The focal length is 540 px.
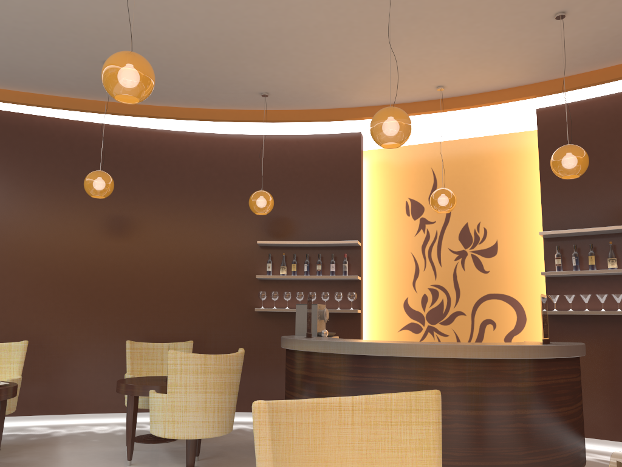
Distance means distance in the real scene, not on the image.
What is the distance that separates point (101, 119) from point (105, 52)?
1.74 metres

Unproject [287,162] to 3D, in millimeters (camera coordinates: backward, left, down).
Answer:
(-7398, 330, -972)

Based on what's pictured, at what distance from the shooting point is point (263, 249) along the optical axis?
721cm

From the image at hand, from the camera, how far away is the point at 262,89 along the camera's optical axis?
6.47m

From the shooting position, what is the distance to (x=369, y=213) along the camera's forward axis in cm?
790

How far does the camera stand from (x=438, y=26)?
505 centimetres

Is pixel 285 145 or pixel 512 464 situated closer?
pixel 512 464

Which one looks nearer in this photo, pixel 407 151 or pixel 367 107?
pixel 367 107

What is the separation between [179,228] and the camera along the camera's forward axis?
7168 mm

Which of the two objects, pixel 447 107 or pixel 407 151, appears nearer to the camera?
pixel 447 107

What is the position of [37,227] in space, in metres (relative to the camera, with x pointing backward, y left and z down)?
(-6.70, 3.40, -0.08)

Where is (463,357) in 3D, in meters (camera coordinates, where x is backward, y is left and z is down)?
(-4.02, -1.14, 0.93)

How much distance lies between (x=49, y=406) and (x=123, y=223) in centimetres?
238

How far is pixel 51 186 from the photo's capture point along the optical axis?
22.4 feet

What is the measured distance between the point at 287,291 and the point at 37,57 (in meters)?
3.95

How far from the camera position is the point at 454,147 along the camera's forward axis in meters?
7.53

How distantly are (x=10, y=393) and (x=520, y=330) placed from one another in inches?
222

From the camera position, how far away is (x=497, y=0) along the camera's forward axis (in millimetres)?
4627

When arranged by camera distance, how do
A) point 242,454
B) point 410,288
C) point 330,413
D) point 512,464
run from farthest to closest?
point 410,288 → point 242,454 → point 512,464 → point 330,413

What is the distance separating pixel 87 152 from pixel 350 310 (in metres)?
3.96

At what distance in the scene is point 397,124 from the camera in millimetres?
3728

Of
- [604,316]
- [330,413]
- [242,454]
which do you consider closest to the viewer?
[330,413]

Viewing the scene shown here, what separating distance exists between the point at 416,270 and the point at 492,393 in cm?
350
